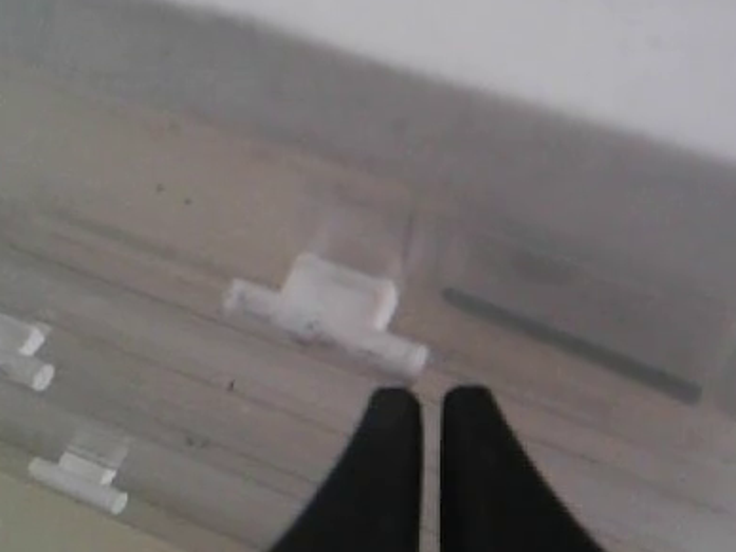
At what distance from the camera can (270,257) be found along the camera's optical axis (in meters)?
0.144

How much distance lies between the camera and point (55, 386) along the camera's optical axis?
0.224 m

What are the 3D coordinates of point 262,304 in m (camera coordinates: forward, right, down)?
(0.133, -0.015, 0.004)

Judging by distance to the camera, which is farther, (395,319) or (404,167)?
(395,319)

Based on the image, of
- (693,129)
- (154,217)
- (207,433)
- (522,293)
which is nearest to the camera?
(693,129)

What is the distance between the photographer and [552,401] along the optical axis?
0.148 m

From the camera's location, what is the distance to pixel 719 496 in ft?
0.481

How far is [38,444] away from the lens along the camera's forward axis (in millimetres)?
287

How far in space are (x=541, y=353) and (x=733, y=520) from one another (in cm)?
4.2

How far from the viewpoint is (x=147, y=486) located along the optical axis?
0.268 metres

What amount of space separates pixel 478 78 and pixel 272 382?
0.097 meters

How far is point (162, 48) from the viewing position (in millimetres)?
92

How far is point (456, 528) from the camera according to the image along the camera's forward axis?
89 millimetres

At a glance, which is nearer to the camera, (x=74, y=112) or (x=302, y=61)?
(x=302, y=61)

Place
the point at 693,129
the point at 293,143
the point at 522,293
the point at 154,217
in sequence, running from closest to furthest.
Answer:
1. the point at 693,129
2. the point at 293,143
3. the point at 522,293
4. the point at 154,217

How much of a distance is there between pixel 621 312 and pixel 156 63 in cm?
6.5

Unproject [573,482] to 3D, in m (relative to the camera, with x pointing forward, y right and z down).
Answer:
(0.155, 0.034, 0.034)

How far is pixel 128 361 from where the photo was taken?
0.618 ft

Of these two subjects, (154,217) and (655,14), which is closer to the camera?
(655,14)

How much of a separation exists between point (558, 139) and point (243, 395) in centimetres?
10.5

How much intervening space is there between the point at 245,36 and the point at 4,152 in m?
0.082

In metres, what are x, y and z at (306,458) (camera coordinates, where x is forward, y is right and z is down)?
(0.192, -0.012, 0.036)

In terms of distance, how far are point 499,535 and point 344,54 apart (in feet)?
0.145
